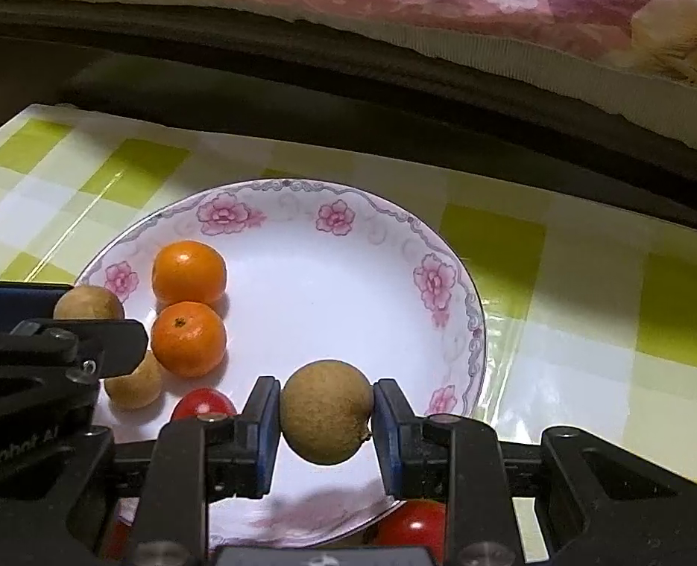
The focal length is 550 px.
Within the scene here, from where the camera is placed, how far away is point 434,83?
27.5cm

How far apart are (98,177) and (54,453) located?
0.949 feet

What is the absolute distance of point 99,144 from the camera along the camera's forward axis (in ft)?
1.151

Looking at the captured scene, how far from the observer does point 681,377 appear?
222 millimetres

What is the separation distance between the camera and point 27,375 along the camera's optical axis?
0.312 feet

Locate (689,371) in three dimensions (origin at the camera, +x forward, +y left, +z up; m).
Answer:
(0.223, -0.160, -0.043)

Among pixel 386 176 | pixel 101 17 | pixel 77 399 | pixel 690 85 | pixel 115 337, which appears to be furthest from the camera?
pixel 101 17

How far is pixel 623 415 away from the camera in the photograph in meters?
0.216

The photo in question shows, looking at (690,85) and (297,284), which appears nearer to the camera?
(690,85)

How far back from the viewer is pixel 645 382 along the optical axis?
22.4 centimetres

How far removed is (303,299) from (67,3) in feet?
1.033

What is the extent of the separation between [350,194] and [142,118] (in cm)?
20.1

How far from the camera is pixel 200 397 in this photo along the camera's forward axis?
0.648 ft

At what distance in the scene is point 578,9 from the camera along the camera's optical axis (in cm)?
18.8

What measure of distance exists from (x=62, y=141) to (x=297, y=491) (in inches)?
12.08

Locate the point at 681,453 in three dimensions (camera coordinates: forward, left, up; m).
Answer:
(0.200, -0.144, -0.074)

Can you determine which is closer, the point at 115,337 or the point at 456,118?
the point at 115,337

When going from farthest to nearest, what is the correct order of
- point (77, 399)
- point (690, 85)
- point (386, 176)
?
1. point (386, 176)
2. point (690, 85)
3. point (77, 399)

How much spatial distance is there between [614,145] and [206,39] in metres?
0.248

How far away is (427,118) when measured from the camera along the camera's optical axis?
27.7 centimetres

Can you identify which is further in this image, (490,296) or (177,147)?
(177,147)

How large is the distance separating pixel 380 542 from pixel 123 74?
34.0 centimetres

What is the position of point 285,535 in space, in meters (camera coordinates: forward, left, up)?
(0.166, 0.020, -0.082)
